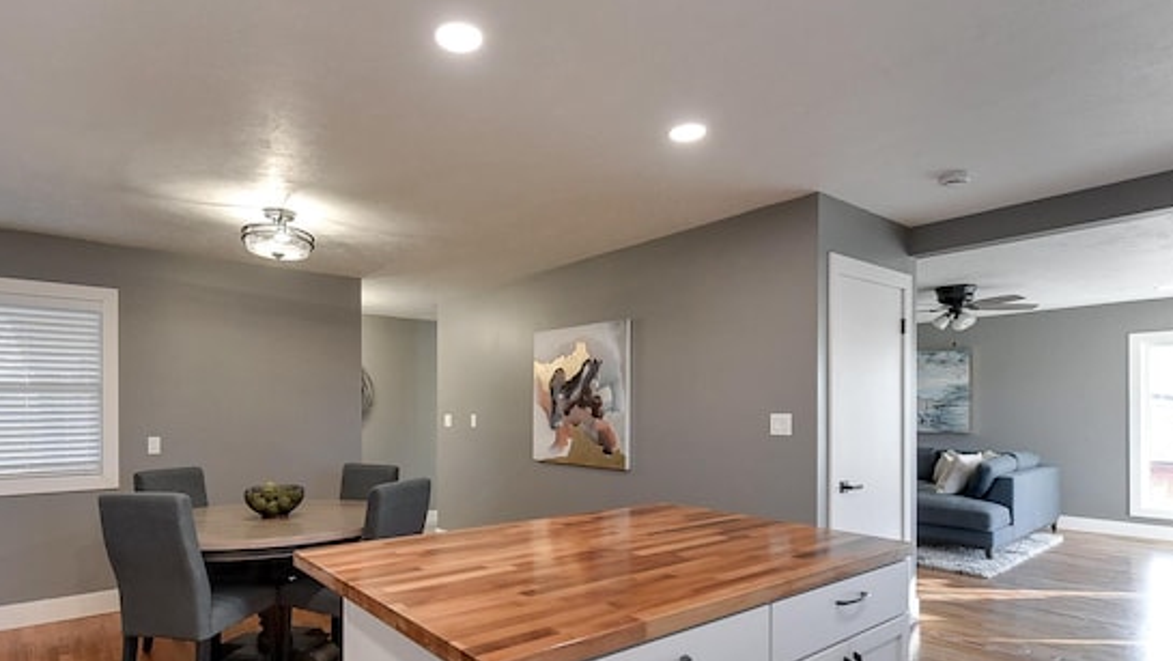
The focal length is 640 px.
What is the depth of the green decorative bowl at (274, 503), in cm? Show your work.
Opposite edges: (243, 496), (304, 496)
Physical size: about 30.9 cm
Apparent size = 304 - 243 = 61 px
Distance from the camera = focal length * physical size / apparent size = 640 * 30.9 / 61 = 324.2 cm
